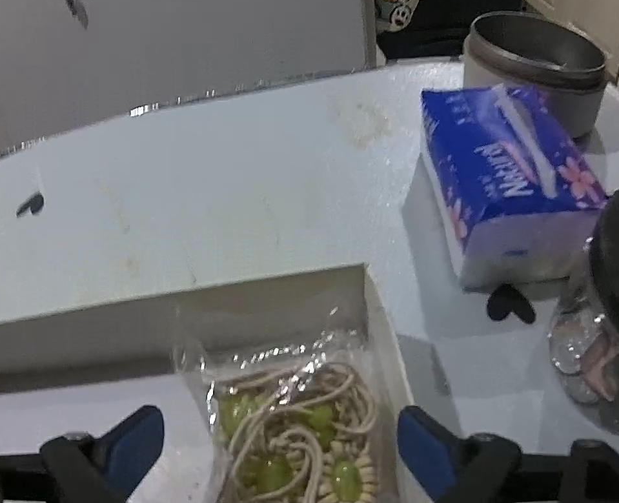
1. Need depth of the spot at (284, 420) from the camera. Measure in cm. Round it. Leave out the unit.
18
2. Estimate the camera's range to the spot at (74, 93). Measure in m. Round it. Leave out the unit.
0.98
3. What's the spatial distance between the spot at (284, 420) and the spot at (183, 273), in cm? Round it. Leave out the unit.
13
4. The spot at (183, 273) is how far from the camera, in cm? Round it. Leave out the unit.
28
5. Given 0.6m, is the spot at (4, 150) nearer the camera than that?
No.
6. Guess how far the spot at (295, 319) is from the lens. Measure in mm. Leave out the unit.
225
